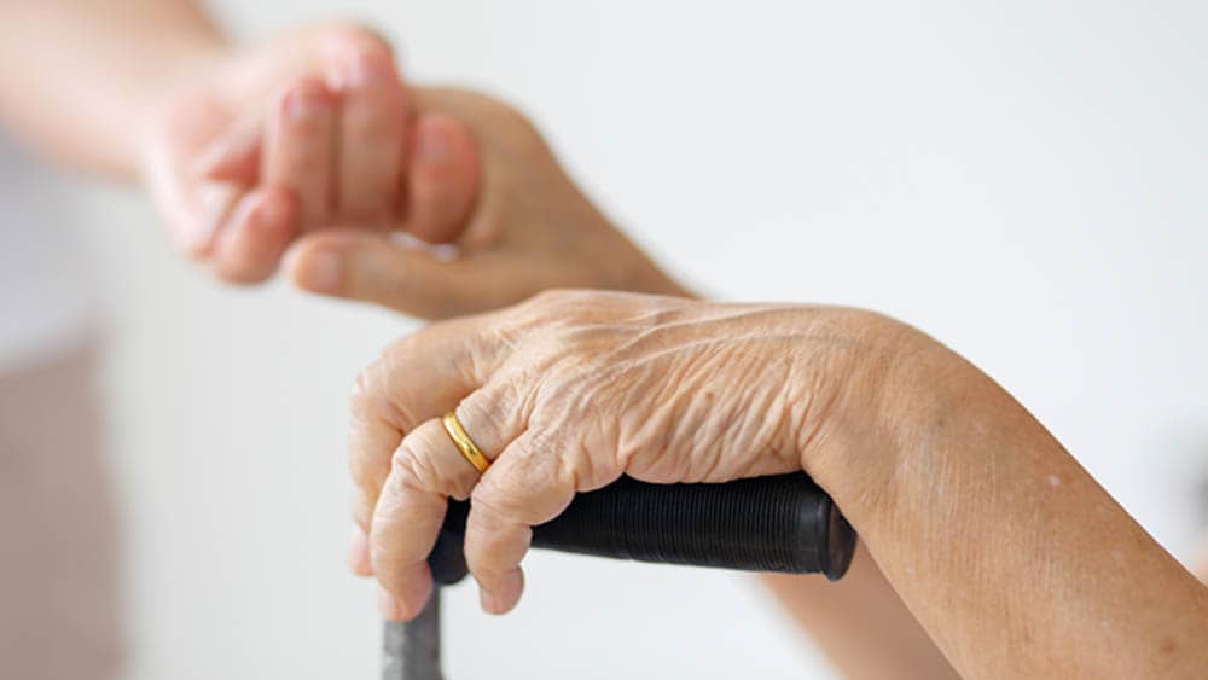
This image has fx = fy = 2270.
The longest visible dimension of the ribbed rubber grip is 5 inches.
